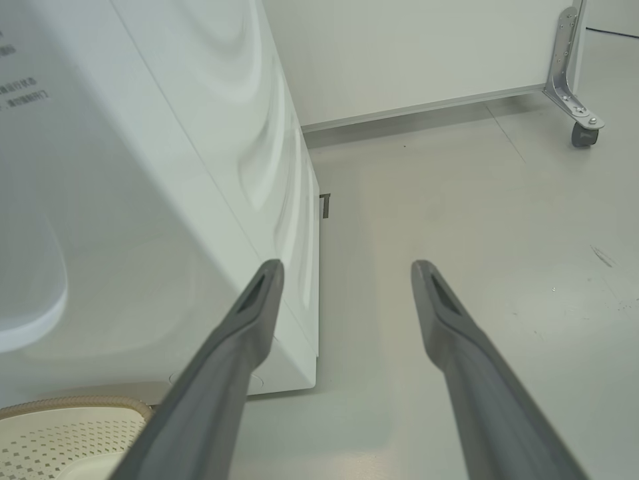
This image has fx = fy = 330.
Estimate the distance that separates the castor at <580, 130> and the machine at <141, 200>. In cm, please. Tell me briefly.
Looks like 85.5cm.
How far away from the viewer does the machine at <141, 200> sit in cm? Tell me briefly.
About 20.7cm.
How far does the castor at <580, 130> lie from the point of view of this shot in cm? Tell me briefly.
The castor at <580, 130> sits about 69.1cm away.
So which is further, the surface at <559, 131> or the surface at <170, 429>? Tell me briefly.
The surface at <559, 131> is the more distant one.
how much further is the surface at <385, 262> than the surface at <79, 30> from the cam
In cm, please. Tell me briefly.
The surface at <385, 262> sits 46.5cm further back.
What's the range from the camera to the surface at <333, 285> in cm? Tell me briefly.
Maybe 60.9cm.
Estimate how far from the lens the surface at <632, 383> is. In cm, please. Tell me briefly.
Estimated at 38.3cm.
